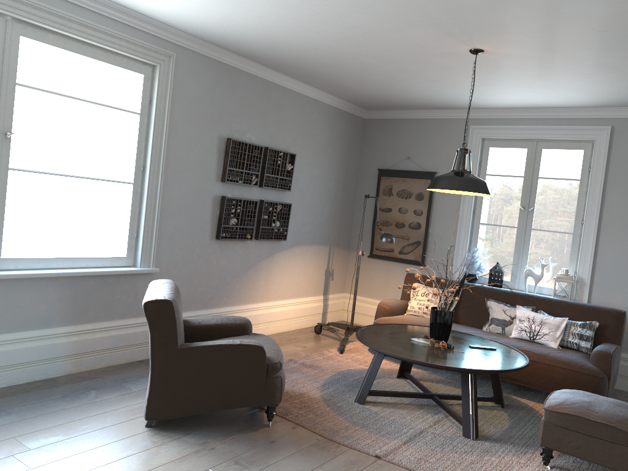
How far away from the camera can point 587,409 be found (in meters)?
3.20

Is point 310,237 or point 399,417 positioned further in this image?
point 310,237

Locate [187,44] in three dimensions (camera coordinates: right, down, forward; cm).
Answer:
(-107, -158, 458)

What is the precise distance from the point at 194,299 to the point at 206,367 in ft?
5.89

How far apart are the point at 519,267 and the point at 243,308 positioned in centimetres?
301

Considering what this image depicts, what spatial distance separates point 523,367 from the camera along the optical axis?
379 centimetres

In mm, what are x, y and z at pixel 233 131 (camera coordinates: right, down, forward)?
(-767, -954, 5169)

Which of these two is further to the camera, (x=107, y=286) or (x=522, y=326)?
(x=522, y=326)

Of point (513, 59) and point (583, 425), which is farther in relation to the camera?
point (513, 59)

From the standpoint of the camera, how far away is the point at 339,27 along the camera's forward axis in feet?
12.9

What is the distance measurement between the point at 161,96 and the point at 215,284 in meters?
1.82

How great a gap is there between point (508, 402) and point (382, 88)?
10.7ft

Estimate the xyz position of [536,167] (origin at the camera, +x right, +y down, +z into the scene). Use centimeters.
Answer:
(240, -70, 587)

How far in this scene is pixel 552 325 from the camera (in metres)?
4.84

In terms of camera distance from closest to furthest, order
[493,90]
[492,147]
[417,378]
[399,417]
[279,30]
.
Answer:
[399,417], [279,30], [417,378], [493,90], [492,147]

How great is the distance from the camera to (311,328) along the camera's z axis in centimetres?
646

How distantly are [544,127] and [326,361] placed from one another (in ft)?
11.0

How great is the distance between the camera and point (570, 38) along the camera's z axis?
3.64 meters

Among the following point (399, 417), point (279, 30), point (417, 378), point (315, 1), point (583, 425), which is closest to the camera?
point (583, 425)

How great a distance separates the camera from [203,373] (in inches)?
130

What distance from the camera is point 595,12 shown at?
317cm

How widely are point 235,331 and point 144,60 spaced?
223 cm

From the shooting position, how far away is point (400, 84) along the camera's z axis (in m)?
5.42
